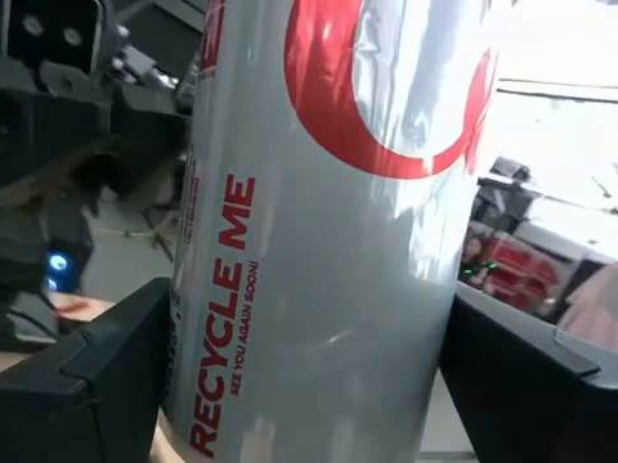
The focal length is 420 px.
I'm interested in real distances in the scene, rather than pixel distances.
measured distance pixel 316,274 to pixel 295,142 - 23 millimetres.
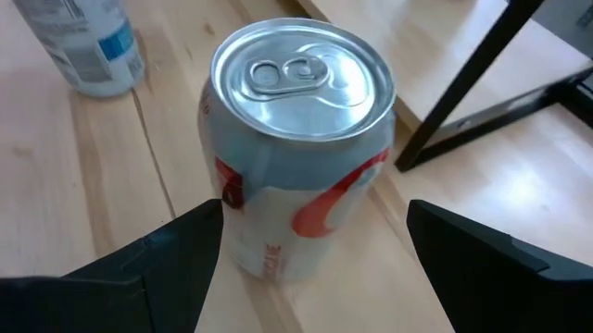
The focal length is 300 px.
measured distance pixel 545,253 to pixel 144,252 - 89 millimetres.
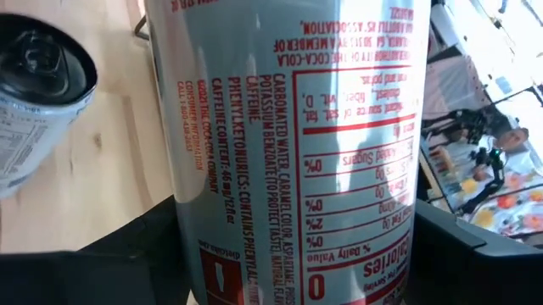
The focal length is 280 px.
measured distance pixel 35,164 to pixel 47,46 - 91 millimetres.
